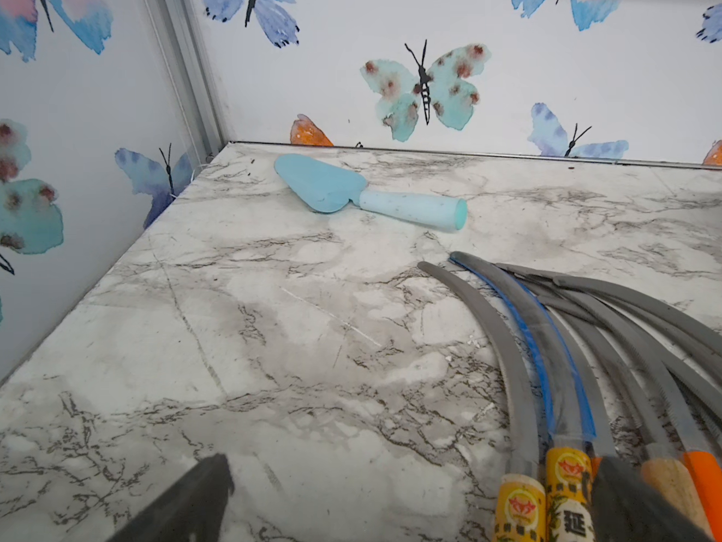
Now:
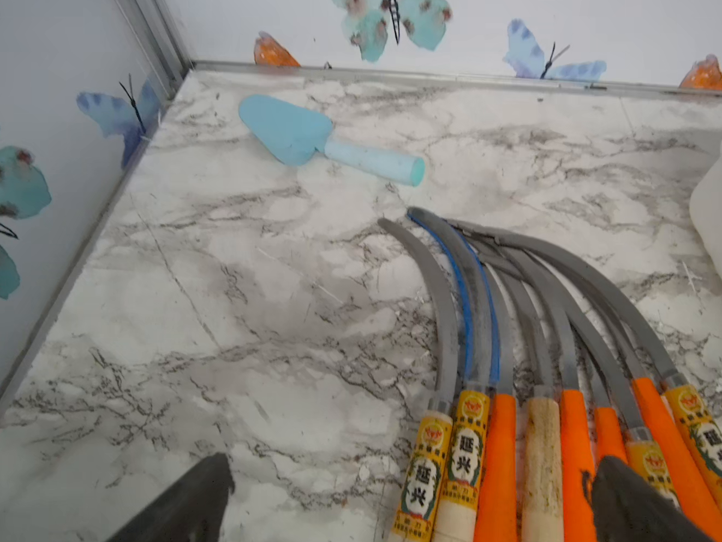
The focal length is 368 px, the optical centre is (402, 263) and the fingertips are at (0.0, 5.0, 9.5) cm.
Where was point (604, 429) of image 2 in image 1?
out of view
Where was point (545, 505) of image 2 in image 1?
out of view
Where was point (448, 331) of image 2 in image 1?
[517, 377]
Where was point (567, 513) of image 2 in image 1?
out of view
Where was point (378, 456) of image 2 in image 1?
out of view
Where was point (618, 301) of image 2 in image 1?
[721, 346]
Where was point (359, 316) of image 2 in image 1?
[402, 361]
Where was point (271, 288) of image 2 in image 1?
[295, 328]
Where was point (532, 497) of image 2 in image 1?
out of view
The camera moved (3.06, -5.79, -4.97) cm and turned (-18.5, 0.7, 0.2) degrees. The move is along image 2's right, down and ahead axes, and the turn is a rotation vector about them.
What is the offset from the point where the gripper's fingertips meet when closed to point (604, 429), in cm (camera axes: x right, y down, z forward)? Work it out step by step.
Match in image 1: out of view, so can't triangulate
Depth by eye ≈ 24.6 cm
Right of the camera ≈ 13.5 cm
Down from the camera ≈ 10.4 cm
From the fingertips = (right, down, depth) - fingertips = (13.5, 10.4, 24.6) - (0.0, 5.0, 9.5) = (13.5, 5.4, 15.1) cm
Would the fingertips close on that exact spot? no
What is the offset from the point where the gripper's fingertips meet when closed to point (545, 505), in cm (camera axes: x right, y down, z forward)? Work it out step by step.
Match in image 1: out of view, so can't triangulate
Depth by eye ≈ 21.7 cm
Right of the camera ≈ 8.4 cm
Down from the camera ≈ 13.4 cm
From the fingertips = (right, down, depth) - fingertips = (8.4, 13.4, 21.7) - (0.0, 5.0, 9.5) = (8.4, 8.4, 12.2) cm
Would the fingertips close on that exact spot? no
